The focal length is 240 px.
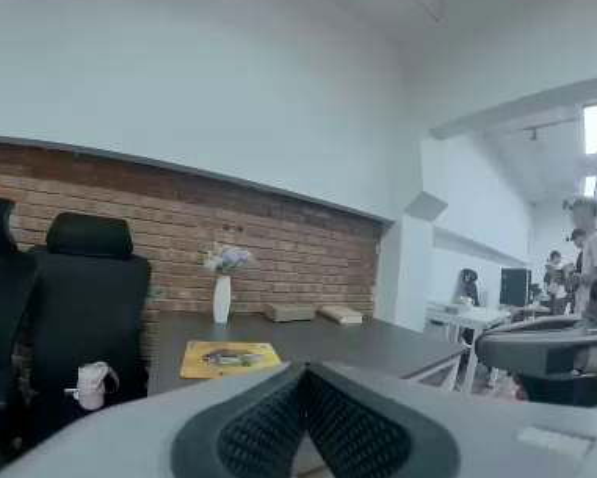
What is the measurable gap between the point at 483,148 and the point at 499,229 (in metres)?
1.213

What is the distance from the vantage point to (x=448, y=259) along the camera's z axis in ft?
7.607

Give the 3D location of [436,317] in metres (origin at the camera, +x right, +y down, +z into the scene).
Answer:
(1.110, 0.625, 1.681)

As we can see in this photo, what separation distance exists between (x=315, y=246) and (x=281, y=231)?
252 mm

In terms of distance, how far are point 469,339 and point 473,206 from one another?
60.56 inches

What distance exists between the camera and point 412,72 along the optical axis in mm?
1741

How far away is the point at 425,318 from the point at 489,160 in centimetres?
277.5

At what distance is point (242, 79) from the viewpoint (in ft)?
3.589

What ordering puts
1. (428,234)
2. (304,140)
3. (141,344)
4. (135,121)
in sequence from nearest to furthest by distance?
(135,121) → (141,344) → (304,140) → (428,234)

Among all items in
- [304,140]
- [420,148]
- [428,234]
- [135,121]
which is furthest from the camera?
[428,234]

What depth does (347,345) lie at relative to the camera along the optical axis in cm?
86.6

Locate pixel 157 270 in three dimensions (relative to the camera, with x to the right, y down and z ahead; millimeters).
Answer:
(-661, 142, 1010)

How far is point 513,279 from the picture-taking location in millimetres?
2489

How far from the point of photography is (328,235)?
1.499 m

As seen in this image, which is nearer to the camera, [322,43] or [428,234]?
[322,43]

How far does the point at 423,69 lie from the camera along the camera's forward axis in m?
1.646

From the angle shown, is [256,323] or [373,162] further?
[373,162]

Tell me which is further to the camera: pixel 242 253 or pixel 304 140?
pixel 304 140

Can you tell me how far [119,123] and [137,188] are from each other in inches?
11.96

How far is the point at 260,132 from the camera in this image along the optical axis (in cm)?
113.7

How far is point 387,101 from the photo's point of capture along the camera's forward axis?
1672mm

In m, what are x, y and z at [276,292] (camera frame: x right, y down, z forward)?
(-0.124, 0.301, 1.308)

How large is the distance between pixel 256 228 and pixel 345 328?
70.0 centimetres
